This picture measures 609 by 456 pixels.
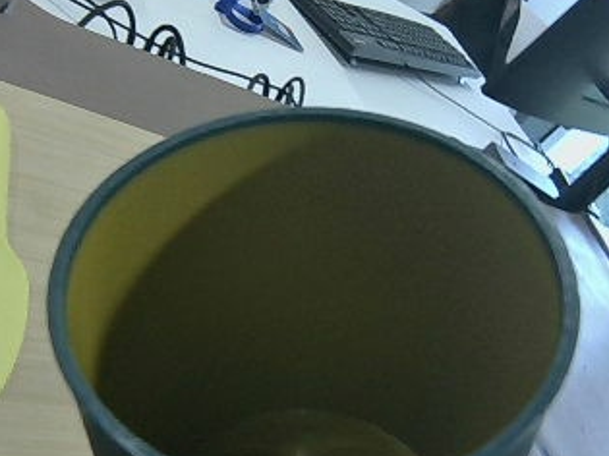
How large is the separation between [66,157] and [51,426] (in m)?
0.170

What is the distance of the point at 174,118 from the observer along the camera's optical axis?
61.2 cm

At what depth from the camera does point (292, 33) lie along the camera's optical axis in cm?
118.0

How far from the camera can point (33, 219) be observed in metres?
0.420

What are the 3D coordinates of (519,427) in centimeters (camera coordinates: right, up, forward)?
(2.9, -2.7, 12.4)

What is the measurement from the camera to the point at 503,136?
151.5 cm

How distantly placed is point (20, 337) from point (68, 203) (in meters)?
0.100

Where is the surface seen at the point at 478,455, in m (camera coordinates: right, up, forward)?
(0.023, -0.030, 0.121)

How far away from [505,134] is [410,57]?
0.248 m

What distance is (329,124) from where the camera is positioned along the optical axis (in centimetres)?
16.2

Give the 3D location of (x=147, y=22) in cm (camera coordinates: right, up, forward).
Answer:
(-16.3, 21.4, 92.8)

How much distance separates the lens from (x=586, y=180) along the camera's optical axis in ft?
4.162

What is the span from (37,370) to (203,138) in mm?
234

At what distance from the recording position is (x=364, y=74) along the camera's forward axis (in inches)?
49.95

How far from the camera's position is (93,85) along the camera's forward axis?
0.570 metres

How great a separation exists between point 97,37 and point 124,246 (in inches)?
19.10

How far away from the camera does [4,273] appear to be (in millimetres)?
381
